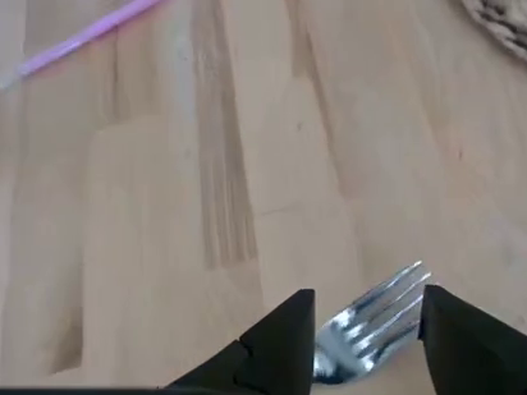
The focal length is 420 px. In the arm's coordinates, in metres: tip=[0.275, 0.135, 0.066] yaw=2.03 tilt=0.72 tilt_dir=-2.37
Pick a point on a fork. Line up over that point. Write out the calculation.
Fork: at (369, 331)
Where the gripper would land: (392, 328)
Offset right in the picture ≈ -0.009 m
Offset up in the picture ≈ -0.001 m
Picture right, in the arm's axes = (cos(yaw), sin(yaw)) = (cos(2.03), sin(2.03)) = (-0.443, 0.896)
Picture up, in the arm's axes = (-sin(yaw), cos(yaw)) = (-0.896, -0.443)
Move = offset right × picture right + offset up × picture up = -0.009 × (-0.443, 0.896) + (-0.001) × (-0.896, -0.443) = (0.005, -0.008) m
New position = tip + move = (0.275, 0.135) + (0.005, -0.008) = (0.280, 0.127) m
Distance to move = √(0.005² + (-0.008)²) = 0.009 m
Lined up already (within 0.02 m)? 0.009 < 0.02, so yes
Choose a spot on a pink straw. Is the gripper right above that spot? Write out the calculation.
Pink straw: at (50, 55)
Where the gripper would land: (392, 328)
Offset right in the picture ≈ -0.209 m
Offset up in the picture ≈ 0.173 m
Picture right, in the arm's axes = (cos(yaw), sin(yaw)) = (cos(2.03), sin(2.03)) = (-0.443, 0.896)
Picture up, in the arm's axes = (-sin(yaw), cos(yaw)) = (-0.896, -0.443)
Move = offset right × picture right + offset up × picture up = -0.209 × (-0.443, 0.896) + 0.173 × (-0.896, -0.443) = (-0.062, -0.264) m
New position = tip + move = (0.275, 0.135) + (-0.062, -0.264) = (0.213, -0.129) m
Distance to move = √((-0.062)² + (-0.264)²) = 0.271 m
Lined up (within 0.02 m)? 0.271 ≥ 0.02, so no
